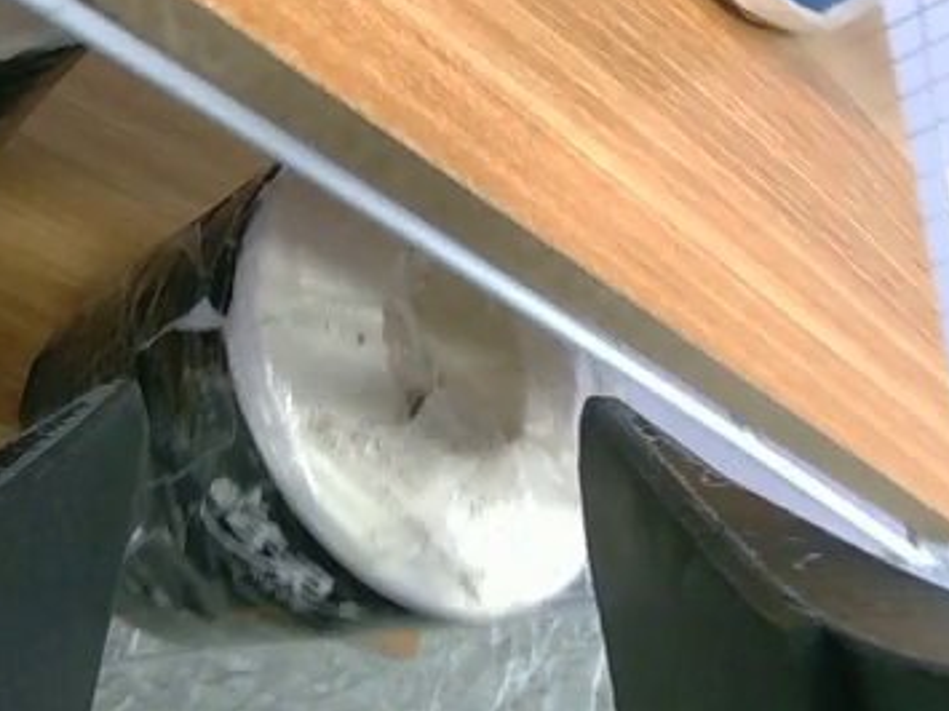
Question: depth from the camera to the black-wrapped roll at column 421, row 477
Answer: The camera is 191 mm from the black-wrapped roll at column 421, row 477.

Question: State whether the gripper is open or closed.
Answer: The gripper is open.

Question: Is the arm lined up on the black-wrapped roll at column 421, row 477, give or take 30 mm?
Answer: no

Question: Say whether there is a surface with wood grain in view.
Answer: Yes, there is.

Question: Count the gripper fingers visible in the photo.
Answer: Two gripper fingers are visible.

